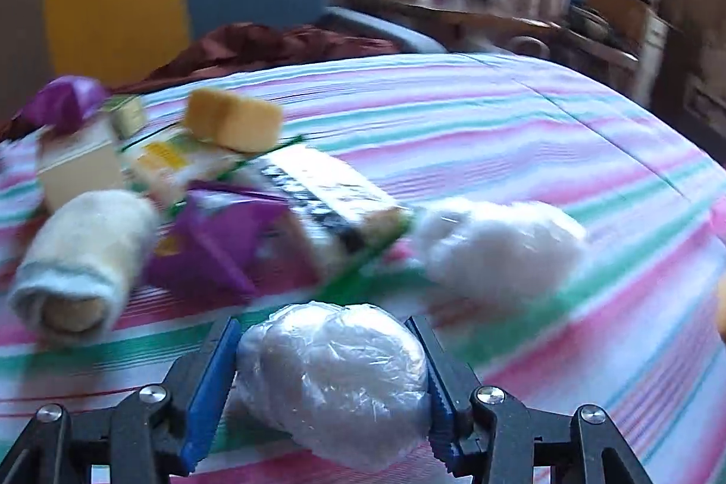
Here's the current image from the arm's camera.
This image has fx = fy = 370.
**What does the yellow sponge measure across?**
I'd put it at 36 mm.

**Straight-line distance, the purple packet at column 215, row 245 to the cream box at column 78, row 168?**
Roughly 104 mm in a straight line.

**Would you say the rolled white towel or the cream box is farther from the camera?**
The cream box is the farther one.

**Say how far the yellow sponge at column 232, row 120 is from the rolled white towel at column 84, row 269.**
About 137 mm apart.

